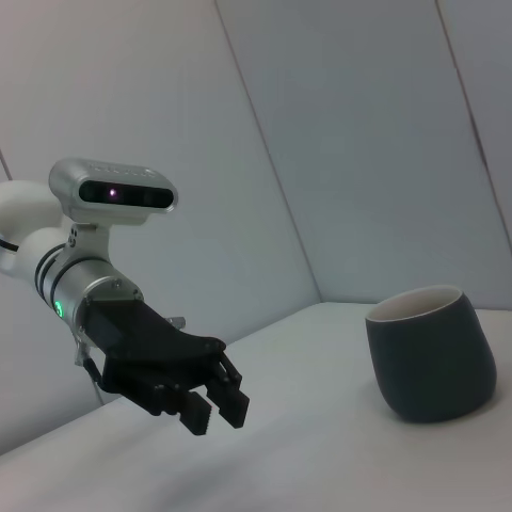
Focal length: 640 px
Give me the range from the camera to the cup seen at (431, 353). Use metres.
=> I'd say 0.498 m.
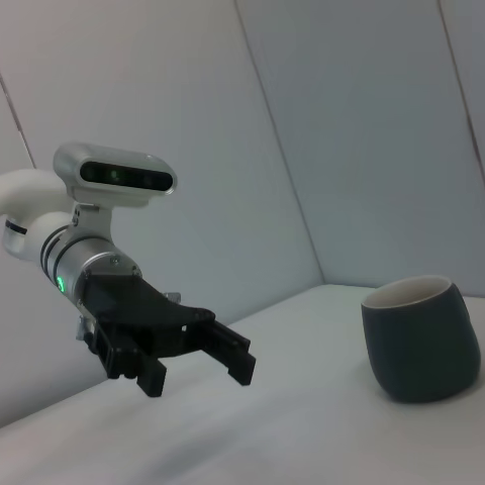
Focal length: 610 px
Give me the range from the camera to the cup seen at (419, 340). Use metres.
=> I'd say 0.503 m.
